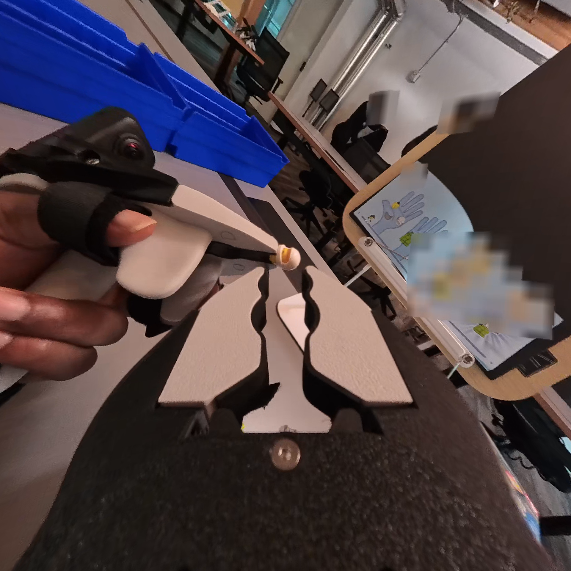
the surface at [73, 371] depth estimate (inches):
4.6
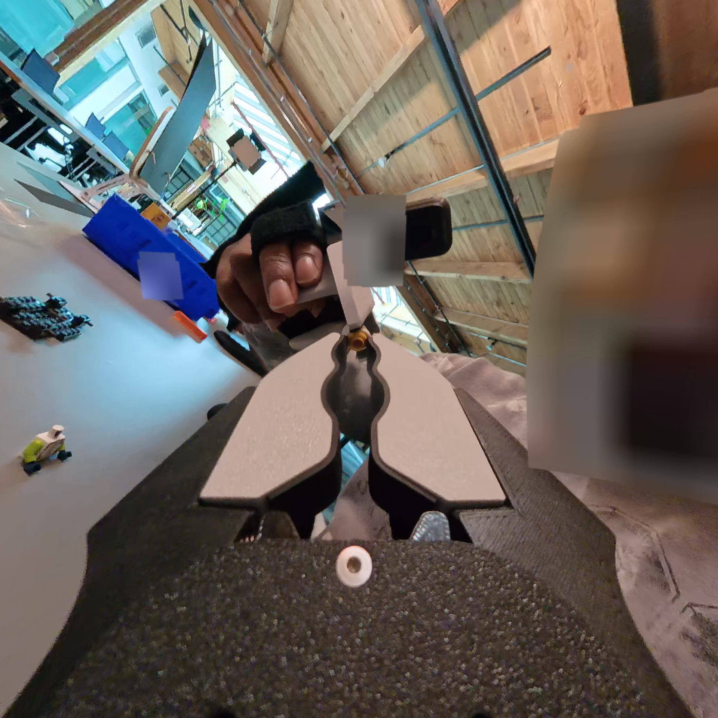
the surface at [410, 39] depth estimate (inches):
95.0
